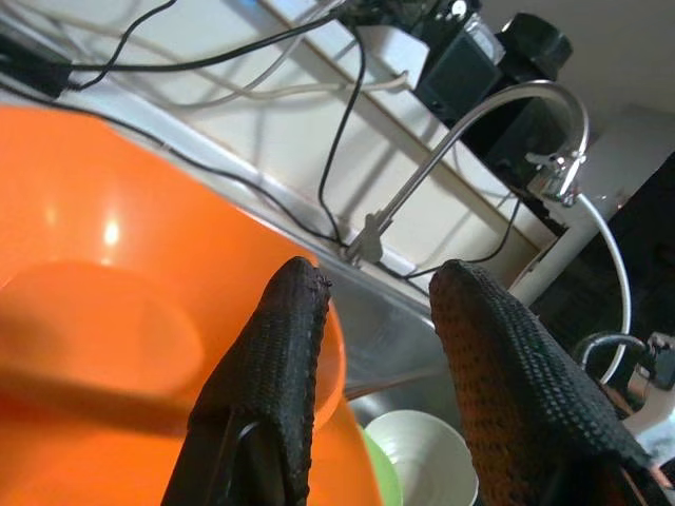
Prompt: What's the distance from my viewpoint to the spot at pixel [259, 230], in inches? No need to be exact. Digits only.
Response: 11

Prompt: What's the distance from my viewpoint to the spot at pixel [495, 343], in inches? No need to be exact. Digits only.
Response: 3

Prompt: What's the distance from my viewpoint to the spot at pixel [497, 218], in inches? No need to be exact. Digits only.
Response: 29

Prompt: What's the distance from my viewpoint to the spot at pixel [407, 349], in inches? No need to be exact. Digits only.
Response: 26

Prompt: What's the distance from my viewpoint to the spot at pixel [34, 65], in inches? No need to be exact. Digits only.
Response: 15

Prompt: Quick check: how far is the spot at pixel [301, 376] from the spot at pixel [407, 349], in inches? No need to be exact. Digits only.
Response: 25

